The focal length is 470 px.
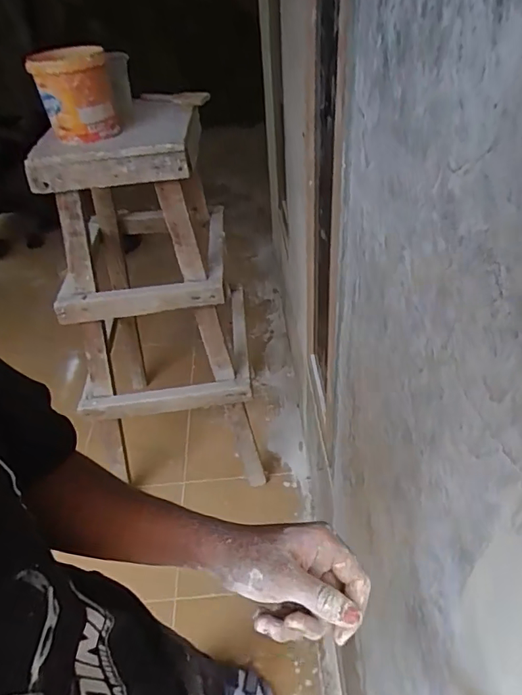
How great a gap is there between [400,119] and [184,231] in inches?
27.59

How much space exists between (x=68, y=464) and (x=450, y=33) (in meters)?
0.44

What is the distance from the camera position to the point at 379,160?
47.1 cm

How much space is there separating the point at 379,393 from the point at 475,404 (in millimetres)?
242

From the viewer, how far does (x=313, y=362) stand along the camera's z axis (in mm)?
1251

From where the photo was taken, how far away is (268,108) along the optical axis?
1.76 metres

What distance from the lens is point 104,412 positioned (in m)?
1.31

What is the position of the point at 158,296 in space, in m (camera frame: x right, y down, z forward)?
(-0.246, -0.122, 1.130)

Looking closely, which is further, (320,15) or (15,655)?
(320,15)

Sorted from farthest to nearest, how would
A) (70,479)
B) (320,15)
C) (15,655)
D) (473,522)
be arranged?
(320,15) → (70,479) → (473,522) → (15,655)

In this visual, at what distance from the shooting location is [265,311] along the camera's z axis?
2156 millimetres

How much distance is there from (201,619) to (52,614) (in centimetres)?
118.2

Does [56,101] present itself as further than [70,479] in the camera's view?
Yes

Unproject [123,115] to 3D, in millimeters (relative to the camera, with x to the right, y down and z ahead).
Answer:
(-291, -492, 1006)

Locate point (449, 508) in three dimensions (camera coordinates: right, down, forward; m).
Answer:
(0.148, 0.127, 0.373)

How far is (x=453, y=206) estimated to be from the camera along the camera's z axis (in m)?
0.31

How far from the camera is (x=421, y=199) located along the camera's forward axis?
1.220 feet

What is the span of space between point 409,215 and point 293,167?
1.35m

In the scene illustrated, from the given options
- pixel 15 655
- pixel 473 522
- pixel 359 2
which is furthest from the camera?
pixel 359 2

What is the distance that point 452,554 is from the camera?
0.37 metres

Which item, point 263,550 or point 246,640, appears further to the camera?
point 246,640

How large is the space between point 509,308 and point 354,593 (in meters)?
0.22

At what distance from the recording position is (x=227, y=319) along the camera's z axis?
64.89 inches
